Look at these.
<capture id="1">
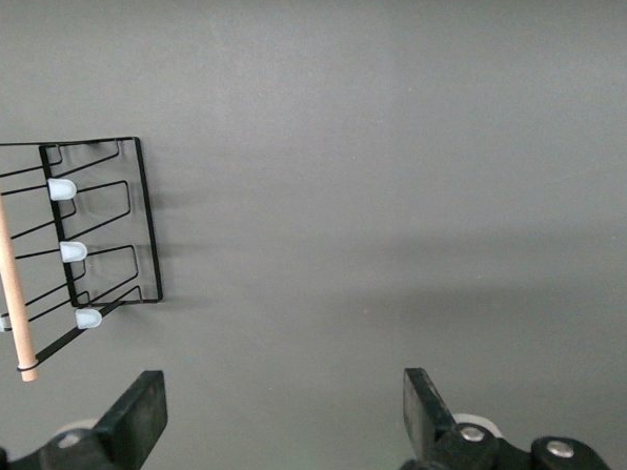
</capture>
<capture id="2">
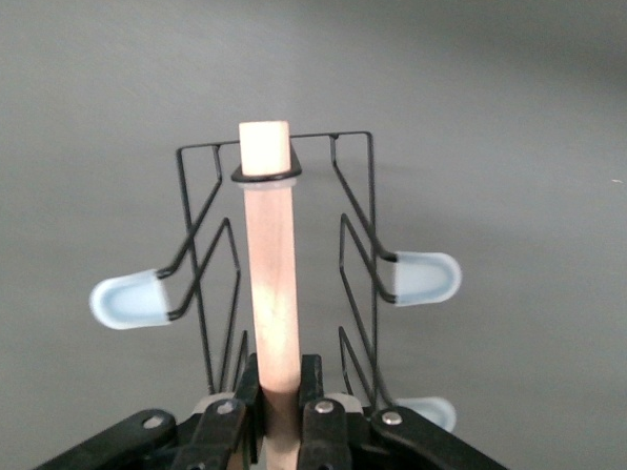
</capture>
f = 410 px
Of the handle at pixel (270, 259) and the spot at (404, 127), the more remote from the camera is the spot at (404, 127).
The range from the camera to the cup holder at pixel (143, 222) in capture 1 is 0.55m.
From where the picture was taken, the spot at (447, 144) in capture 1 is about 0.50m away.
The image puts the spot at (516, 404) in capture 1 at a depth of 0.57m.
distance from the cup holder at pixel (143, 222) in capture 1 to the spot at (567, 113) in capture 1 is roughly 0.55m
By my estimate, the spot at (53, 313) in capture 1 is 0.58m from the camera.
